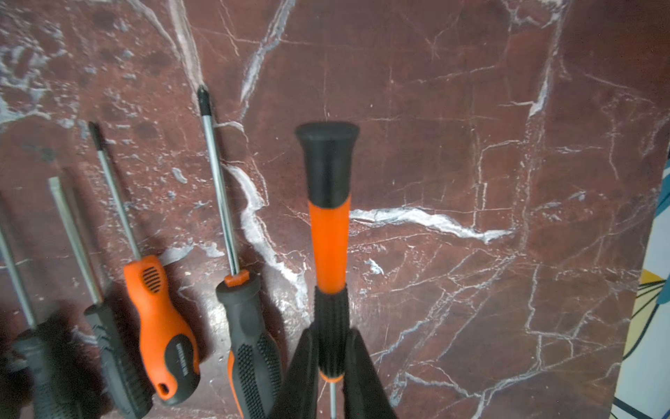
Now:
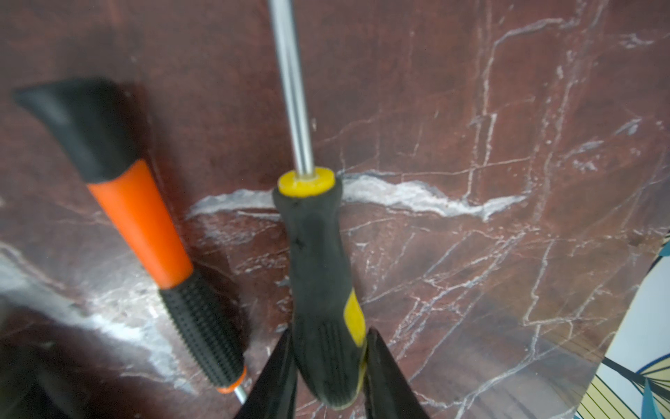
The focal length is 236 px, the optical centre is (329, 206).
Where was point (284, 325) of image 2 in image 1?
[363, 290]
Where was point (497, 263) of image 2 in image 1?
[498, 275]
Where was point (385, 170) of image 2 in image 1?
[426, 207]
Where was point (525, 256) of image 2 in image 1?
[518, 273]
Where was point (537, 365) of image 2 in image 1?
[546, 377]
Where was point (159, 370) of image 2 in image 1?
[298, 303]
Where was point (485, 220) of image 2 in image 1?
[486, 243]
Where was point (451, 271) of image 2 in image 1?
[465, 274]
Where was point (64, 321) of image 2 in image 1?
[269, 263]
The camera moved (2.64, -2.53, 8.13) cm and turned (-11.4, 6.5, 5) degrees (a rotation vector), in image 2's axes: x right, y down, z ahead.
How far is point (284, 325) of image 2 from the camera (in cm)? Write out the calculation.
Same point in image 1: (363, 290)
Lens distortion: small, but non-square pixels can throw off triangulation
Estimated depth ≈ 9.5 cm
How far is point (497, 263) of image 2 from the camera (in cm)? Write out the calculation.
Same point in image 1: (498, 275)
Lens distortion: small
Corrected for the turn = (498, 275) rotated by (11.4, -6.5, -5) degrees = (459, 211)
Parallax in y = 211 - 263 = -52 px
Pixels from centre = 211 - 206 = 5 px
Depth = (focal length × move down - pixels from centre × move ahead) / parallax = (236 × (-2.53) - 5 × 8.13) / (-52) = (-597.08 - 40.65) / (-52) = -637.73 / (-52) = 12.3 cm
